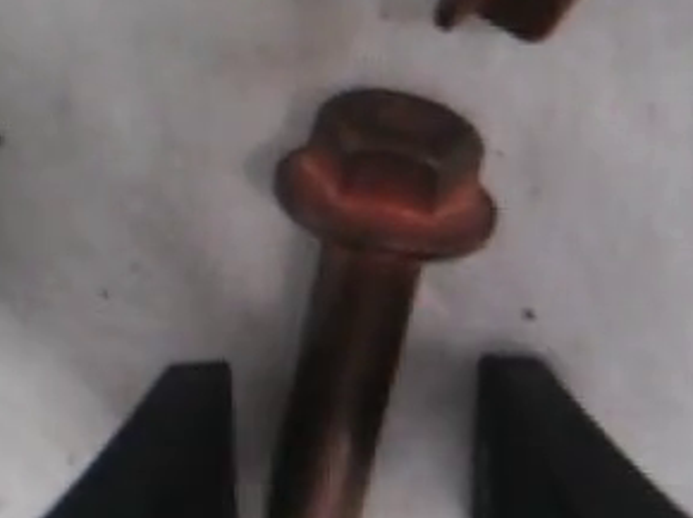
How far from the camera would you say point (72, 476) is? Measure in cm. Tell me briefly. Point (72, 476) is at a depth of 13.9 cm.
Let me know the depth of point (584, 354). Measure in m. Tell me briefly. Looking through the camera, point (584, 354) is about 0.124 m away.
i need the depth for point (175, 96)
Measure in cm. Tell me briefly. Point (175, 96) is at a depth of 12.0 cm.
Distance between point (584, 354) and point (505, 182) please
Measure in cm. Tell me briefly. The vector from point (584, 354) to point (505, 182) has a length of 2.0 cm.
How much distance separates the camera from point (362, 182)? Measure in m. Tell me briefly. Point (362, 182) lies at roughly 0.108 m from the camera.
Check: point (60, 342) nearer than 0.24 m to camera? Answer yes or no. yes
